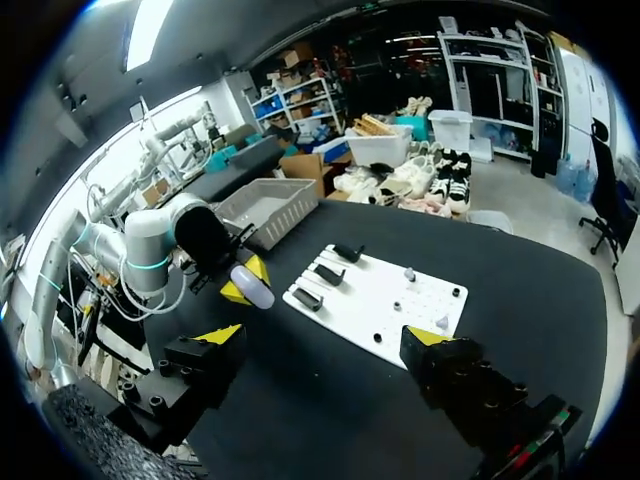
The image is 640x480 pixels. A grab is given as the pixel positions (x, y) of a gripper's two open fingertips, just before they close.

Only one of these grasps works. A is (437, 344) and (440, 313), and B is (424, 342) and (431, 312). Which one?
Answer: A

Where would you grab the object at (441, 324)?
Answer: [[428, 324], [451, 332]]

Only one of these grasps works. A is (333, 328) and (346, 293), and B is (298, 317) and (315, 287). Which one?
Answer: B

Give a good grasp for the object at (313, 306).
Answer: [[303, 313], [318, 295]]

